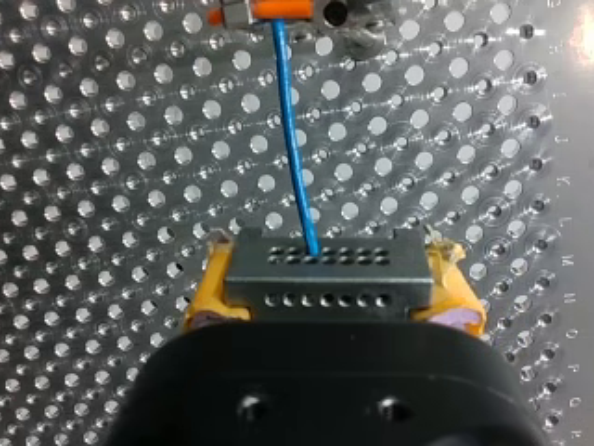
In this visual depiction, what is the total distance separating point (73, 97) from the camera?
0.945 ft

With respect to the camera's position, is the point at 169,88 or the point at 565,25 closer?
the point at 565,25

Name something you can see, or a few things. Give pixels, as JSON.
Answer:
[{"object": "orange clip", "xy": [262, 12]}]

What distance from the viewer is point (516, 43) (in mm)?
244

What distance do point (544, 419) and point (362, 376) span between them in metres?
0.27

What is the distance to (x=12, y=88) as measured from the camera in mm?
292

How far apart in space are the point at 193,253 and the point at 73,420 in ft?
0.46

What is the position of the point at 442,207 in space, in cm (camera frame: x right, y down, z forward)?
(7.2, -0.8, 27.0)

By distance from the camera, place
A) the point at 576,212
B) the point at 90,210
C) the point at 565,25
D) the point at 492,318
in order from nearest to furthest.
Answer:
the point at 565,25 < the point at 576,212 < the point at 492,318 < the point at 90,210

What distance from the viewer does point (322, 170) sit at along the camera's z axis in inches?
10.87

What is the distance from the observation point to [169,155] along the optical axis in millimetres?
288

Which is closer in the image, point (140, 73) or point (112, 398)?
point (140, 73)

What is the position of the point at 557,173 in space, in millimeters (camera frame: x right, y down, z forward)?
(123, -23, 256)

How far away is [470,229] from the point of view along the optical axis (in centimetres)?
27.2

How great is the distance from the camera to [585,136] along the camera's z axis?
25.0cm

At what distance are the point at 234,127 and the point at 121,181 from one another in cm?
6.8

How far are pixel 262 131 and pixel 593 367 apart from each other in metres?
0.21

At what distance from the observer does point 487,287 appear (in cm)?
27.8
